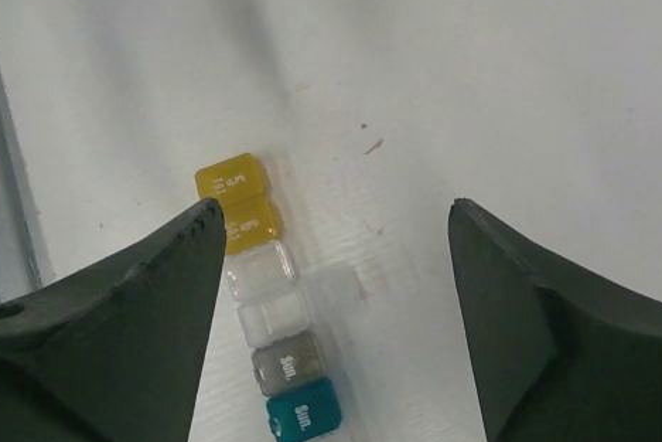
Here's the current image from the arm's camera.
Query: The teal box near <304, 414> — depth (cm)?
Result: 31.2
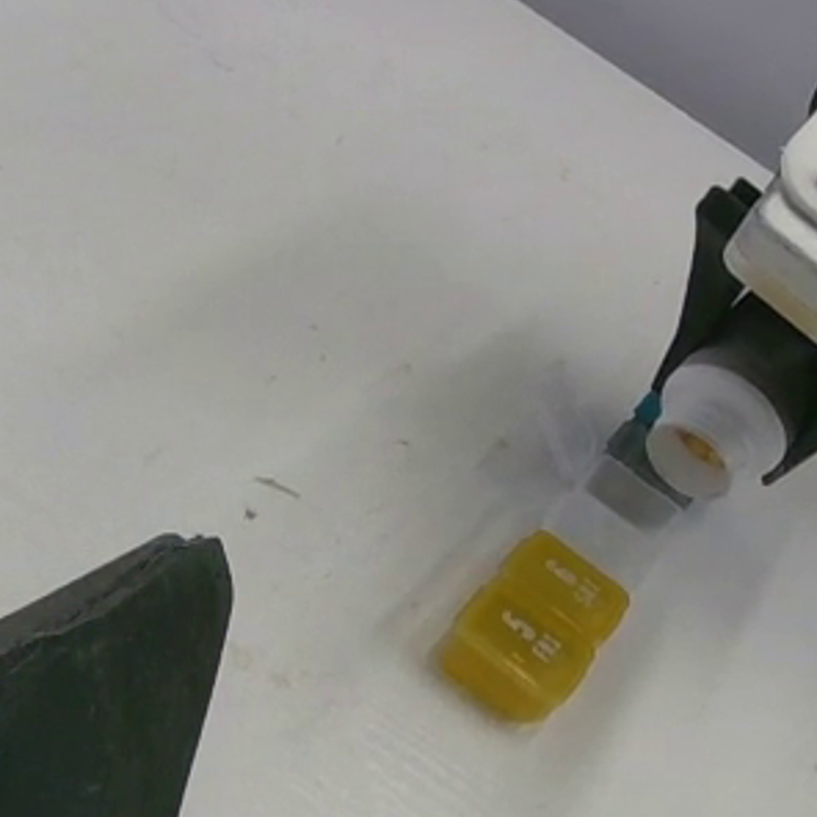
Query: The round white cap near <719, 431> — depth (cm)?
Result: 37.0
